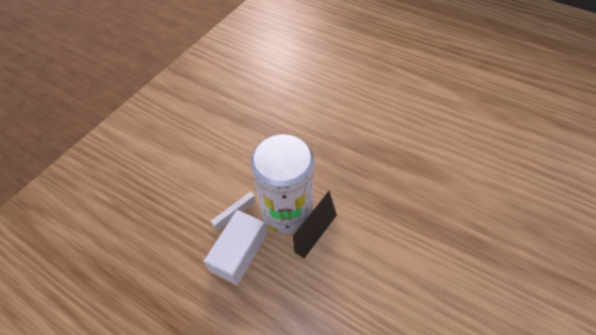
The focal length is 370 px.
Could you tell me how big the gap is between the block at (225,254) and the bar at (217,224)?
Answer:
0.011 metres.
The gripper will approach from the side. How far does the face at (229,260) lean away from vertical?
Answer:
90 deg.
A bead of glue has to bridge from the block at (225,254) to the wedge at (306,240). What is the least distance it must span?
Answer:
0.041 metres.
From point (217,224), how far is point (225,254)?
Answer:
0.055 metres.
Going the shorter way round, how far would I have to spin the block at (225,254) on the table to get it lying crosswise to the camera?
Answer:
64 deg.
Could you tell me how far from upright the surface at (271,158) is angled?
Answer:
90 deg.
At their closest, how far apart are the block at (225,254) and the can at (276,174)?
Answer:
0.007 metres.
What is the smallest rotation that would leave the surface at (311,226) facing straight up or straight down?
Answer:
72 deg.
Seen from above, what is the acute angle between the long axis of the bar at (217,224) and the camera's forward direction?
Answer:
50 deg.
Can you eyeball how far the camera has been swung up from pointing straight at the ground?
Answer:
35 deg.
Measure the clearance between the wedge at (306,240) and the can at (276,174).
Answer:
0.007 metres.
